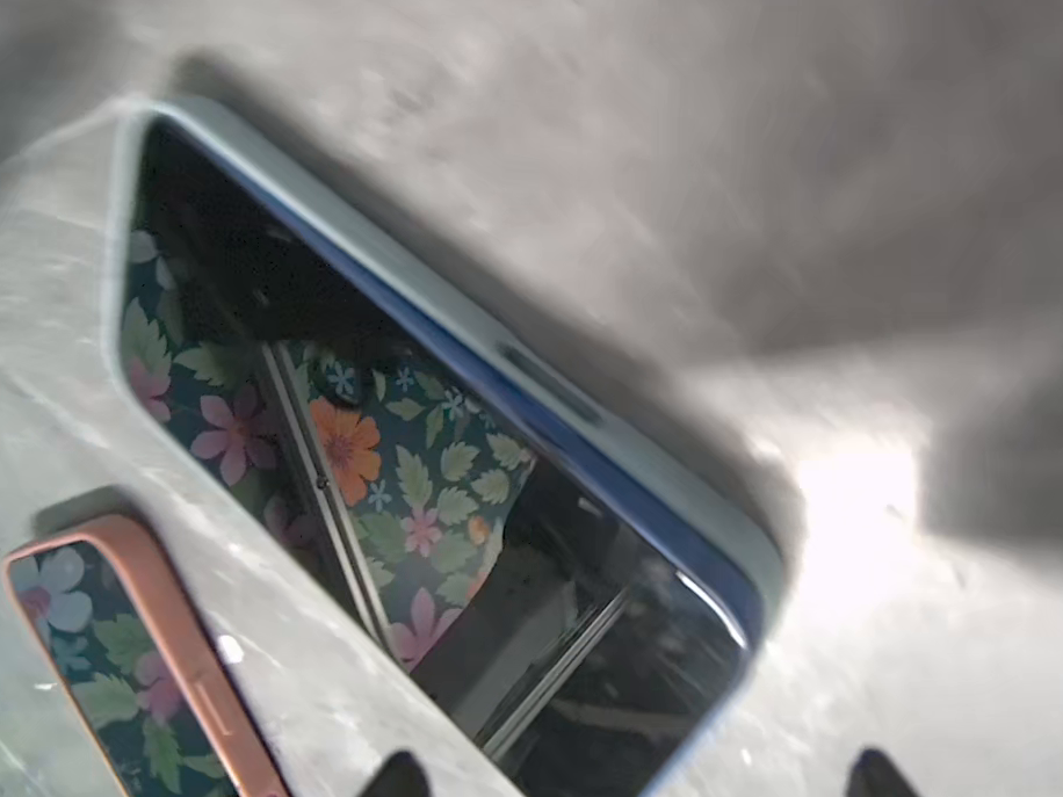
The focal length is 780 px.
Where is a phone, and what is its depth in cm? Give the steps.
Location: (565, 582)
Endpoints: (121, 216), (709, 716)
Apparent span = sqrt((709 - 121)^2 + (716 - 216)^2) = 772 px
Real span: about 14.5 cm
Depth = focal length * real span / apparent span = 780 * 14.5 / 772 = 14.7 cm
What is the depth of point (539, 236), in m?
0.131
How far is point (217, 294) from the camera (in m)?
0.153
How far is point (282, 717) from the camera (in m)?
0.218
